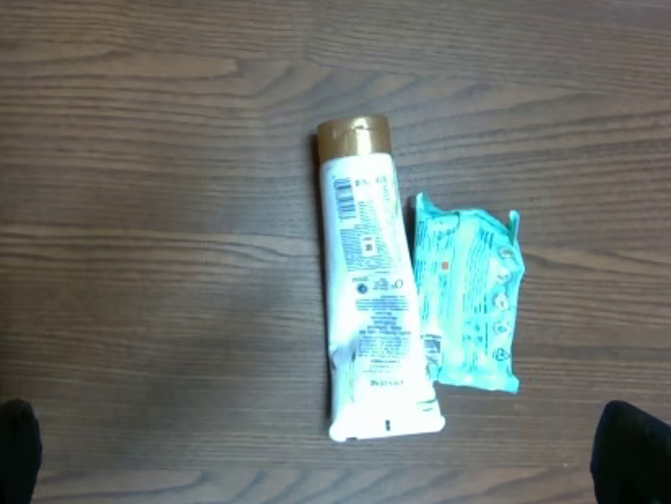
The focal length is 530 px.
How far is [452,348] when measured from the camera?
0.360m

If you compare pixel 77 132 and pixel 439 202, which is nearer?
pixel 77 132

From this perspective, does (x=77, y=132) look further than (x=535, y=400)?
No

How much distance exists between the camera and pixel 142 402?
1.141 ft

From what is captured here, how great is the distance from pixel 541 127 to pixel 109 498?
0.402m

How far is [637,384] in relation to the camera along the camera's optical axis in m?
0.412

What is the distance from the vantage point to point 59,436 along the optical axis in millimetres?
338

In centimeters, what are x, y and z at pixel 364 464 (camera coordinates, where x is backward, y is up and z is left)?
(-37.4, -14.9, -2.0)

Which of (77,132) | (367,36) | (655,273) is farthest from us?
(655,273)

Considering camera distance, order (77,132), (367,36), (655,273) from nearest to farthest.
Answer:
(77,132) → (367,36) → (655,273)

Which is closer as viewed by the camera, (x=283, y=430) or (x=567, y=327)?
(x=283, y=430)

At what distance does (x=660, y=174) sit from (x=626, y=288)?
0.093 meters

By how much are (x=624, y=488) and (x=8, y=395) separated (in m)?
0.364

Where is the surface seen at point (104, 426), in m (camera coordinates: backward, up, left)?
(-0.343, -0.116, 0.154)

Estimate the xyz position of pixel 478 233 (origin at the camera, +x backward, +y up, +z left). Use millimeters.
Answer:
(-361, 13, -96)

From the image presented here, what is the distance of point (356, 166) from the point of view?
33.0 cm

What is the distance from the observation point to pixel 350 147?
0.332 m

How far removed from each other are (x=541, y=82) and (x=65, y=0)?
345 millimetres

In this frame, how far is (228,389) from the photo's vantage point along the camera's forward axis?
0.358 meters

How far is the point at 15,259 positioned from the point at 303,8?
261 millimetres

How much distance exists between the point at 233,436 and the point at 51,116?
0.814 ft

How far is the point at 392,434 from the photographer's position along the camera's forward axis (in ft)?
1.155

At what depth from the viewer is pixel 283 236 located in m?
0.366
